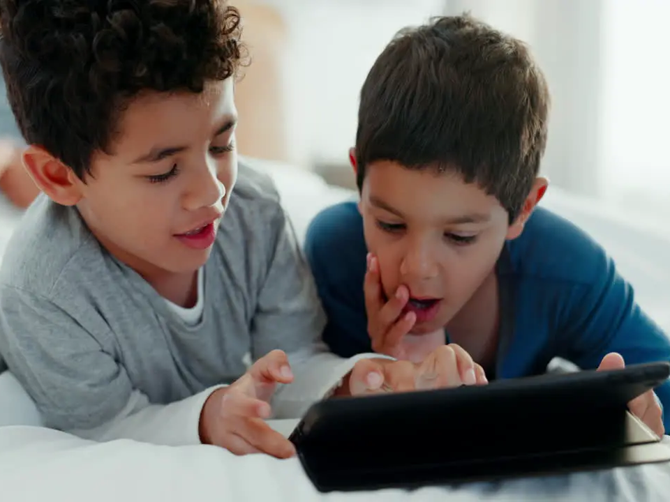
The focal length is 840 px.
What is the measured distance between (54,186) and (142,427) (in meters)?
0.27

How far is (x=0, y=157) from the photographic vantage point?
4.90ft

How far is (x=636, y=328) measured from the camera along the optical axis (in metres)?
1.02

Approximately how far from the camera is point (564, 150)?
2.08 meters

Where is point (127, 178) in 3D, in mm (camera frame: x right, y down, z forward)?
(-204, -72, 818)

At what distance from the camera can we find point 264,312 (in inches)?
41.6

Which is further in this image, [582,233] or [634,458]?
[582,233]

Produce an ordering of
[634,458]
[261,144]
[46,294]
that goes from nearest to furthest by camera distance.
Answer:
[634,458], [46,294], [261,144]

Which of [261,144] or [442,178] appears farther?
[261,144]

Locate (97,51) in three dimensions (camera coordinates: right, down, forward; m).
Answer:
(-0.22, -0.18, 0.76)

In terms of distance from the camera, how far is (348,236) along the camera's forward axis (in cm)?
109

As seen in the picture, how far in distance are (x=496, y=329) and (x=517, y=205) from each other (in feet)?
0.70

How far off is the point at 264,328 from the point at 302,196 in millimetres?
372

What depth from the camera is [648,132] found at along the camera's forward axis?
77.3 inches

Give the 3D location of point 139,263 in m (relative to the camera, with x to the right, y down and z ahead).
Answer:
(-0.23, 0.02, 0.97)

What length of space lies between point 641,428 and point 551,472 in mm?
111

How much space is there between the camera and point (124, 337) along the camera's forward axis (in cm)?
95

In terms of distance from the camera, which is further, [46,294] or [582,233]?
[582,233]

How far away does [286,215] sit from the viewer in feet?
3.51

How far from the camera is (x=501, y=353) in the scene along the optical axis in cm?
107

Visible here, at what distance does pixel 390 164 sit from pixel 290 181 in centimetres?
61

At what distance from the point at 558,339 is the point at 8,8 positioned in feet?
2.45

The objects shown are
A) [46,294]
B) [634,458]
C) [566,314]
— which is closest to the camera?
[634,458]
